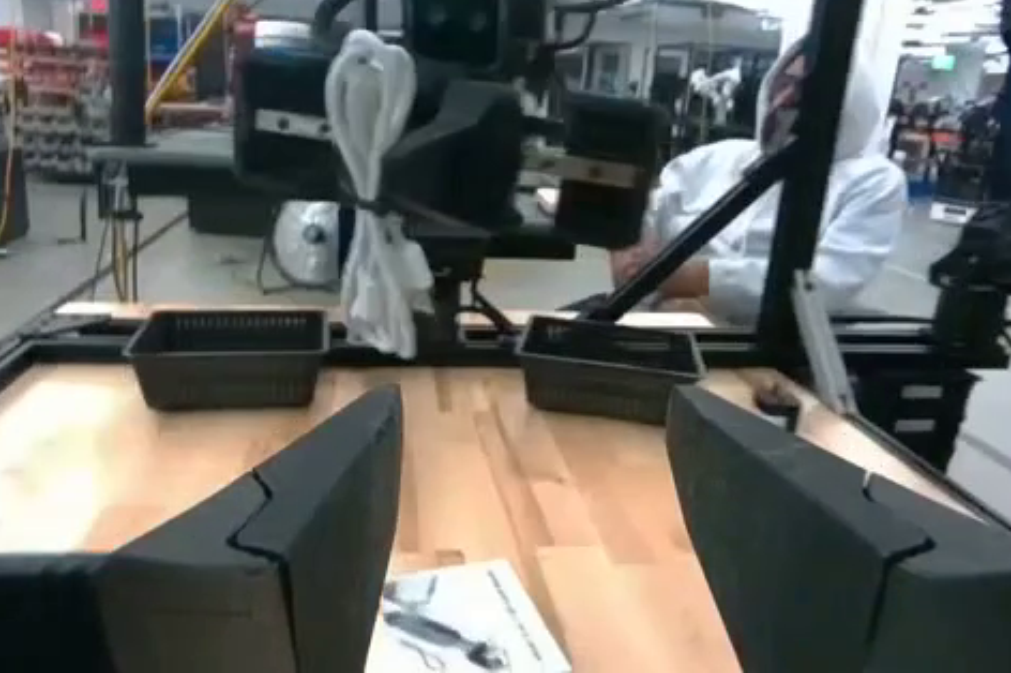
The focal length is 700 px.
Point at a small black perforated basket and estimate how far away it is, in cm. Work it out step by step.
Location: (215, 359)
Edges: (129, 361), (322, 361)
Span in the image = 322 − 129 = 193 px
Actual span ≈ 14.4 cm
Depth = focal length × actual span / span in the image = 700 × 14.4 / 193 = 52.2 cm
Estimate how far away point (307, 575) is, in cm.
6.1
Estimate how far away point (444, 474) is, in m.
0.485
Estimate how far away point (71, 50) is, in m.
4.261
